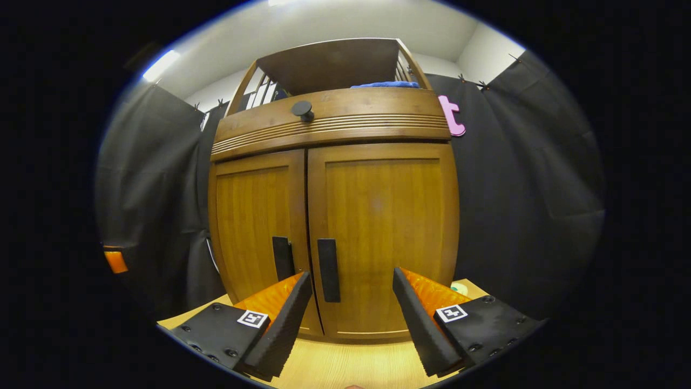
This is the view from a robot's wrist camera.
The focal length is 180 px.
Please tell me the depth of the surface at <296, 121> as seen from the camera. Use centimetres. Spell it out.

Thirty-two centimetres

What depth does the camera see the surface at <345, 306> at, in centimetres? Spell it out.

Thirty centimetres

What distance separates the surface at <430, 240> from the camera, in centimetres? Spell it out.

Twenty-eight centimetres

